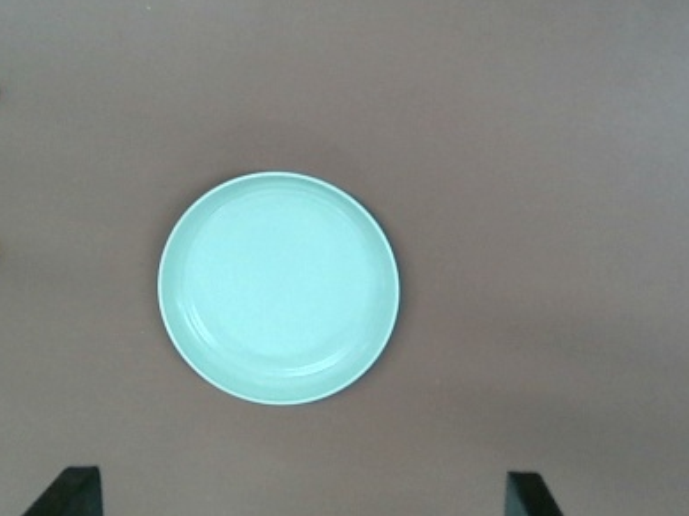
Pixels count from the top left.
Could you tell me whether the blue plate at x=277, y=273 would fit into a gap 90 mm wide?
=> no
